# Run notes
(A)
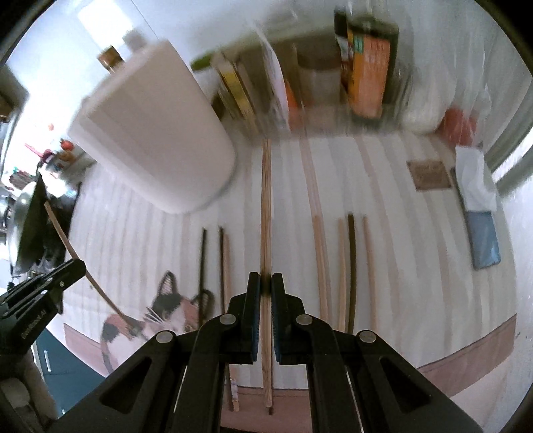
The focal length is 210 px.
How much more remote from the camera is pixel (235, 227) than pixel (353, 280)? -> 4.7 cm
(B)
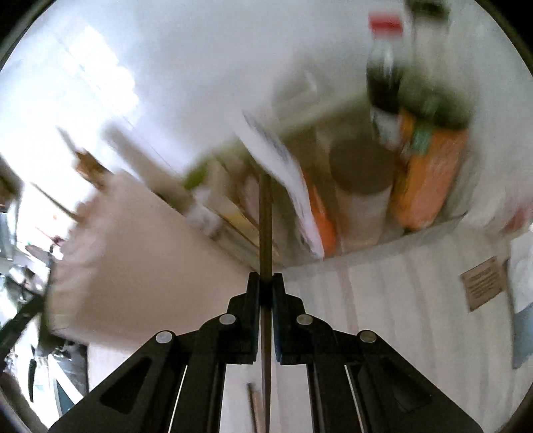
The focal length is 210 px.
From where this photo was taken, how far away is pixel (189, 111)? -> 15.6 cm
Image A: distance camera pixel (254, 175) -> 25.5 cm
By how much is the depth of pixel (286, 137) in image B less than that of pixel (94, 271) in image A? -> 8.3 cm
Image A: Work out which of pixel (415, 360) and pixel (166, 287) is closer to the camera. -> pixel (415, 360)
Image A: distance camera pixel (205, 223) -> 24.8 cm
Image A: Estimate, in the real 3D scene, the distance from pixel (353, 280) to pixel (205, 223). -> 18.4 cm
